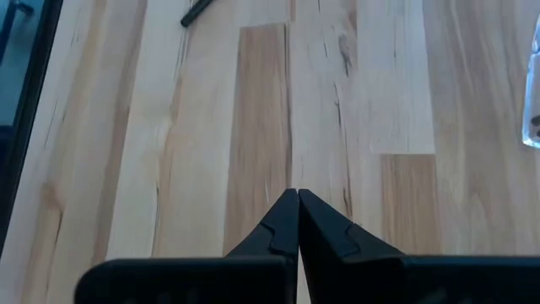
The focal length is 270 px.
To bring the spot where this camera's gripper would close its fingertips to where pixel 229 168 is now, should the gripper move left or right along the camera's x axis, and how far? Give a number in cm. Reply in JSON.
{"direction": "left", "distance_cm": 4.2}

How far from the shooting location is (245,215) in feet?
0.587

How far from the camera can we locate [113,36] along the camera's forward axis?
236mm

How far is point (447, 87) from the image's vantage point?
0.563 feet

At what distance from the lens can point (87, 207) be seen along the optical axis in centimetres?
20.4

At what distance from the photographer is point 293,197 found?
0.096 meters

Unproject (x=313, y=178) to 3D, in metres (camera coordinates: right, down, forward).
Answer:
(0.024, 0.017, 0.176)

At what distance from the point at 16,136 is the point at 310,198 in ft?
0.889

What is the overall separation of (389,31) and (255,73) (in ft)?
0.319

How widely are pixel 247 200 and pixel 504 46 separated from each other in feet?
0.622

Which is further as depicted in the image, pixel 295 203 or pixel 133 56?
pixel 133 56

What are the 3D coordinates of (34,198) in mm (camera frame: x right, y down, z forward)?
(-191, 36, 215)

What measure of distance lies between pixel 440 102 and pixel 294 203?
135 millimetres

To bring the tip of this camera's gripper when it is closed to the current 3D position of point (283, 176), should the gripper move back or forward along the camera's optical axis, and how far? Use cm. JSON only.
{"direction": "forward", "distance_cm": 7.0}

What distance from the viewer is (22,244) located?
0.680ft

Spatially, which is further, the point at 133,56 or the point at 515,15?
the point at 133,56

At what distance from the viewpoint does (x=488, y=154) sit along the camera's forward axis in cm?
15.9

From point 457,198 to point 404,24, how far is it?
0.119 metres

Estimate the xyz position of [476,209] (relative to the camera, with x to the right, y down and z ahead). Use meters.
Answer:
(0.114, 0.032, 0.154)

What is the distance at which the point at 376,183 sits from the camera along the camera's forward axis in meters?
0.167

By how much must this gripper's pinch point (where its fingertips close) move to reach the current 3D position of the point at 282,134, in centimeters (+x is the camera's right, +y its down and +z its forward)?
(-0.6, -3.1, 7.7)

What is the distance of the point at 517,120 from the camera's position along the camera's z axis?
160mm

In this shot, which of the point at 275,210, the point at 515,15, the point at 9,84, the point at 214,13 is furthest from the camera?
the point at 9,84

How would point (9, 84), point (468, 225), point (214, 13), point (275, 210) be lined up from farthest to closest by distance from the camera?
point (9, 84) → point (214, 13) → point (468, 225) → point (275, 210)

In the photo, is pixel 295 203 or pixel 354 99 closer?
pixel 295 203

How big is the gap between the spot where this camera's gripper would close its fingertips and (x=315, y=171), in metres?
0.069

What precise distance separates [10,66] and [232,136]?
9.02 inches
